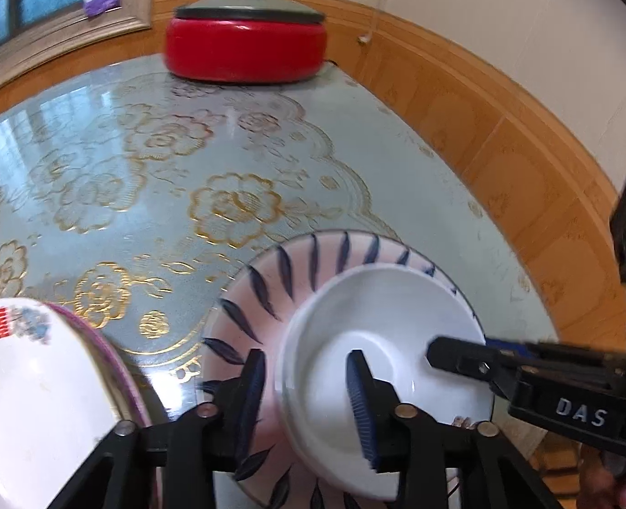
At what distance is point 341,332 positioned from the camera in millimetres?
158

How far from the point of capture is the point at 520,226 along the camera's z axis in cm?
83.5

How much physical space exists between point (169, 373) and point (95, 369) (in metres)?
0.063

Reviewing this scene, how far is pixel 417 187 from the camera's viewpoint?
0.336 meters

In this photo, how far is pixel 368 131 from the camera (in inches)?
15.44

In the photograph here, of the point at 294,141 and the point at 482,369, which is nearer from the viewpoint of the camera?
the point at 482,369

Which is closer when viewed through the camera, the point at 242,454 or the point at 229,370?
the point at 242,454

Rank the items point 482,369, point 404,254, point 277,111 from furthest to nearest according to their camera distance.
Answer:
point 277,111
point 404,254
point 482,369

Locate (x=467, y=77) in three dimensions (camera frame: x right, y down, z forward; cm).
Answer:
(63.2, -74.4, 84.7)

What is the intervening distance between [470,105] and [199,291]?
47.04 inches

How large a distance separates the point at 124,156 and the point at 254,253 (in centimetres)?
20.7

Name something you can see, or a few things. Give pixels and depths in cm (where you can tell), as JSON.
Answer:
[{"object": "orange tiled wall", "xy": [512, 148], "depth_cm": 79.0}, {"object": "white bowl", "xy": [380, 330], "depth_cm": 15.8}, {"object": "grey lid", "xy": [247, 7]}, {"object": "glass table", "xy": [125, 171]}]

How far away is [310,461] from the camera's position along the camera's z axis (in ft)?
0.304

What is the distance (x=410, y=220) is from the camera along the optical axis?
0.293m

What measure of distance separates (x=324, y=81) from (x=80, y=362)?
0.574m

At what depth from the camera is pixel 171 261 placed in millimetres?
201

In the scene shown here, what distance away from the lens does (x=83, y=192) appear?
21.5cm

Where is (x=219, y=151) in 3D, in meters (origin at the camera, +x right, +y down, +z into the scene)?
(-0.103, -0.118, 0.287)
